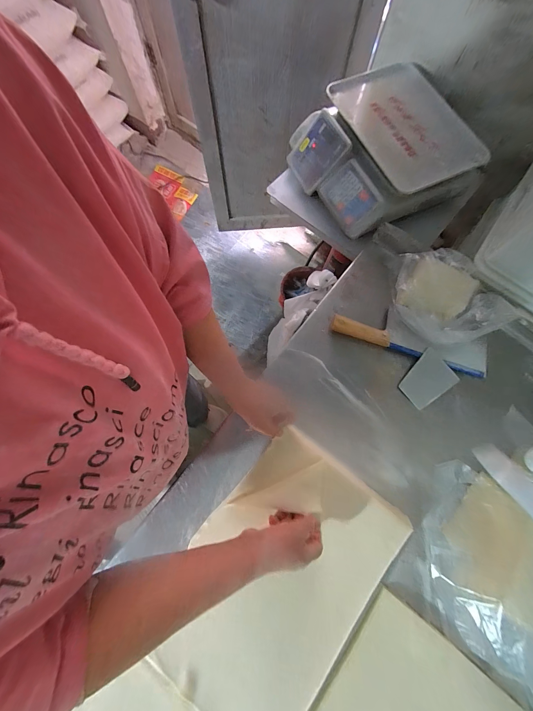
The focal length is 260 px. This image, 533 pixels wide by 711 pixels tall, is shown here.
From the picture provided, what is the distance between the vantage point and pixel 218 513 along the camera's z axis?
45.3 centimetres

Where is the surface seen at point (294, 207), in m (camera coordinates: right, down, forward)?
(0.073, -0.383, 0.685)

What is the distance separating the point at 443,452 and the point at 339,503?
0.226 m

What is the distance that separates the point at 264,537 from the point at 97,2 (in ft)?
6.529

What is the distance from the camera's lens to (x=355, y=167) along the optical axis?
23.55 inches

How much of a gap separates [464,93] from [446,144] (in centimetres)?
20.3

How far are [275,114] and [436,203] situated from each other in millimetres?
700

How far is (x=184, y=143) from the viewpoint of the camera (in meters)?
1.679

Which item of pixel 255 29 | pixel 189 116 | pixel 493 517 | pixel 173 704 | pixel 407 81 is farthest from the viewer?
pixel 189 116

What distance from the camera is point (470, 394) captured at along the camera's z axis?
52.6 cm

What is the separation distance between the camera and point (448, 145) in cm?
56.1

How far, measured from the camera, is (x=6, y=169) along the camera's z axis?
0.126m

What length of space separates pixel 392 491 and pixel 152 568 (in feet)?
1.262

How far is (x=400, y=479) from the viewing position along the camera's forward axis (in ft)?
1.522

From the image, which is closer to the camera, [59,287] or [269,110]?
[59,287]

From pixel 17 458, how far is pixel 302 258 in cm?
155.0

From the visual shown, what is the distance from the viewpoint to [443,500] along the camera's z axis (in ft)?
1.534

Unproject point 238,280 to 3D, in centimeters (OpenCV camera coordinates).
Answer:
(-15.6, -42.2, 149.6)

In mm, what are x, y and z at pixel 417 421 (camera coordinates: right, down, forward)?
(286, 125, 500)

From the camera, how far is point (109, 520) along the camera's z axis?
0.244m

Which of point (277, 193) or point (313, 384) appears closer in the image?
point (313, 384)

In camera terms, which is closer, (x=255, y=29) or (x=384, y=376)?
(x=384, y=376)

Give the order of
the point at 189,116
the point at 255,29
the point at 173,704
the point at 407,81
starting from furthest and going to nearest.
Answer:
the point at 189,116
the point at 255,29
the point at 407,81
the point at 173,704
